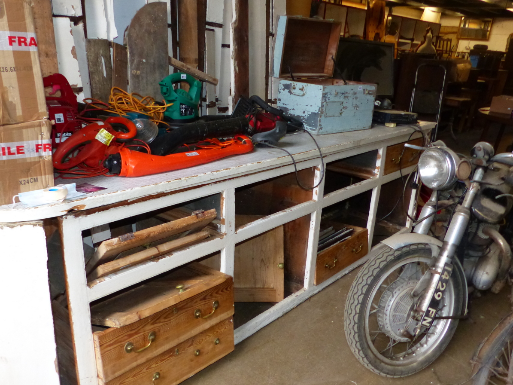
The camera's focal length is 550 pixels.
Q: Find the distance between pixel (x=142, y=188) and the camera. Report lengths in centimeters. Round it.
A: 204 cm
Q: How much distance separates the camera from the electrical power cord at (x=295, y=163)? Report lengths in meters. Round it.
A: 2.63 m
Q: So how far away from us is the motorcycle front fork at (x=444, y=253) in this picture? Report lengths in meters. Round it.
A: 2.31 m
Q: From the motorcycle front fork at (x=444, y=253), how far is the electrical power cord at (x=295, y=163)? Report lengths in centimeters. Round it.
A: 79 cm
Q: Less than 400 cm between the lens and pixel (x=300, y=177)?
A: yes
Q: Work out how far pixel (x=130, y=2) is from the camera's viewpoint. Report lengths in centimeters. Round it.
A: 269 cm
